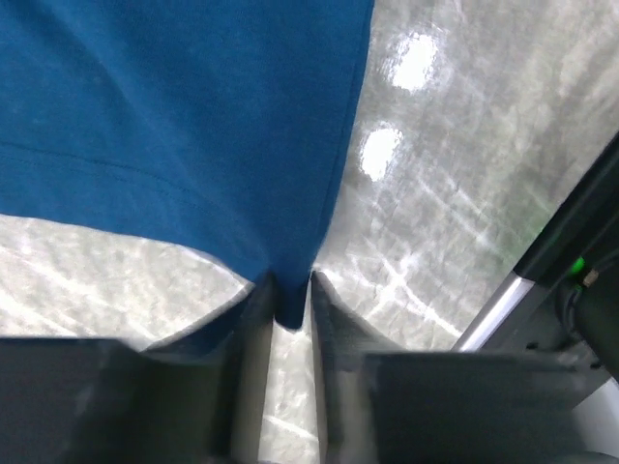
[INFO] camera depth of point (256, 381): 0.093 metres
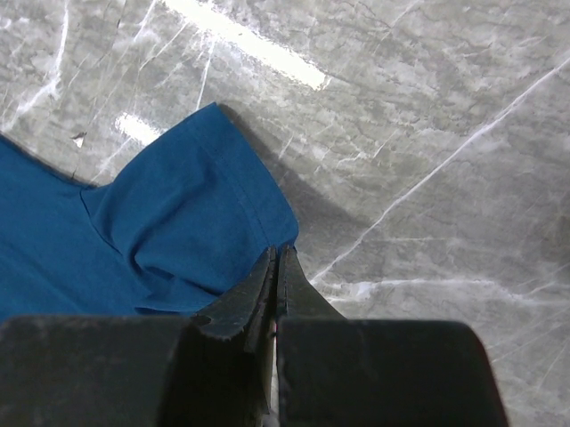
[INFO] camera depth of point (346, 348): 0.032 metres
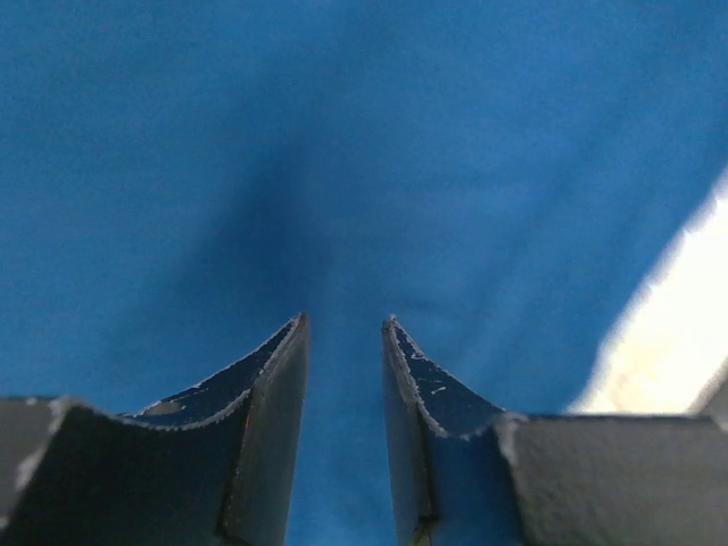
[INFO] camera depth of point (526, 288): 0.242 metres
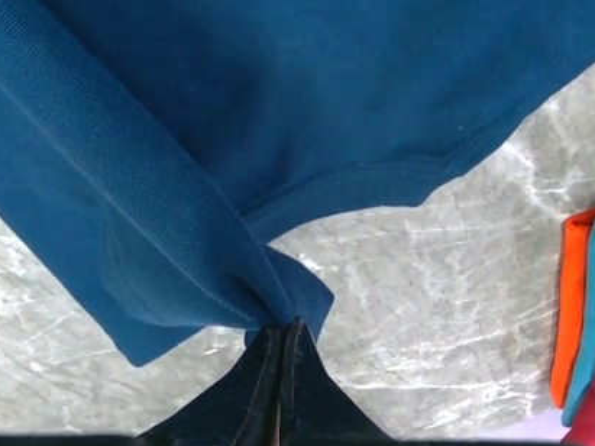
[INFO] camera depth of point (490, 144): 0.269 metres
